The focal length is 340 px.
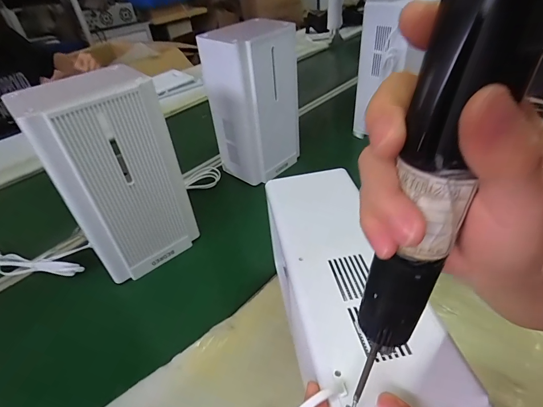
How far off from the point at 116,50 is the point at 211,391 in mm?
2457

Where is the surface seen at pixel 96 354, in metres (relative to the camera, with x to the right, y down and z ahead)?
(-0.368, 0.319, 0.716)

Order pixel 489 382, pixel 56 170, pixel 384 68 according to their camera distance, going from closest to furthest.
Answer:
pixel 489 382
pixel 56 170
pixel 384 68

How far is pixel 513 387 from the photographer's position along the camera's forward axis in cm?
43.9

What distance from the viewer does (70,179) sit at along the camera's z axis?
521 mm

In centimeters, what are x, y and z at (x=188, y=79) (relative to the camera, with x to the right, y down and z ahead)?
(-38.0, -57.6, 157.4)

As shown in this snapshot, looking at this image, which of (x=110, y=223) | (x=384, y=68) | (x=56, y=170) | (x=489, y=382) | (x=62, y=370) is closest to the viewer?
(x=489, y=382)

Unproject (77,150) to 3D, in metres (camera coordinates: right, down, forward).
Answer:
(-0.287, -0.079, 0.508)

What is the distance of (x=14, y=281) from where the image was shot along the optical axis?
683 mm

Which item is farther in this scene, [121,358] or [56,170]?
[121,358]

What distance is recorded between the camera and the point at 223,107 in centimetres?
78.6

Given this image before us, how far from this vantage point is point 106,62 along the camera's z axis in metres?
2.310

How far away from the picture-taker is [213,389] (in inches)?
18.20

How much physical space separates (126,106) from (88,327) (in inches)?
19.09

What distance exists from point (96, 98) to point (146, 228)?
9.61 inches

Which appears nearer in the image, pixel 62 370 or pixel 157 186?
pixel 157 186

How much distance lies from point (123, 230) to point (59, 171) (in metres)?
0.147

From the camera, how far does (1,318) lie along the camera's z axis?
0.664 meters

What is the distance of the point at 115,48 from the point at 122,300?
2122mm

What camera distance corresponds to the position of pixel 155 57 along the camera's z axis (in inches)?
74.69

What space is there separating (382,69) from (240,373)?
2.580ft

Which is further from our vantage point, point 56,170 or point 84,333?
point 84,333

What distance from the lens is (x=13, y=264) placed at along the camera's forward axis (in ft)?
2.289
